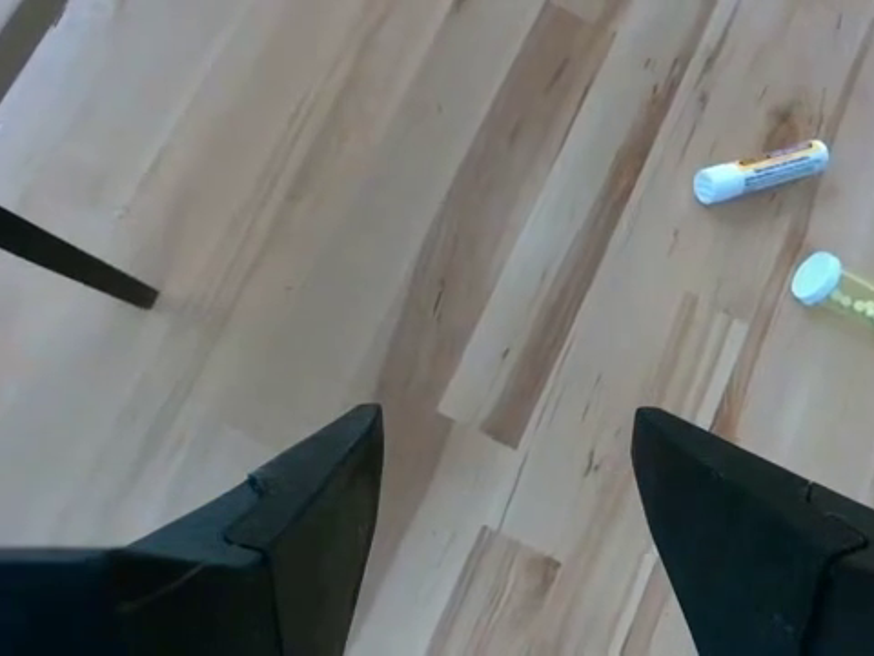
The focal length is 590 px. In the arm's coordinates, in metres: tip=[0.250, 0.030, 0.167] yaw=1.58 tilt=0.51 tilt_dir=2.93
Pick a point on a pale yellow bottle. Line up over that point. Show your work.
Pale yellow bottle: at (829, 288)
Where the gripper would land: (444, 428)
Gap right in the picture ≈ 0.198 m
Gap up in the picture ≈ 0.069 m
Picture right, in the arm's axes = (cos(yaw), sin(yaw)) = (cos(1.58), sin(1.58)) = (-0.009, 1.000)
Picture up, in the arm's axes = (-sin(yaw), cos(yaw)) = (-1.000, -0.009)
Move = gap right * picture right + gap up * picture up = 0.198 * (-0.009, 1.000) + 0.069 * (-1.000, -0.009) = (-0.071, 0.197) m
New position = tip + move = (0.250, 0.030) + (-0.071, 0.197) = (0.179, 0.227) m
Length of the move = sqrt((-0.071)^2 + 0.197^2) = 0.209 m
Already lined up (within 0.02 m)? 0.209 >= 0.02, so no
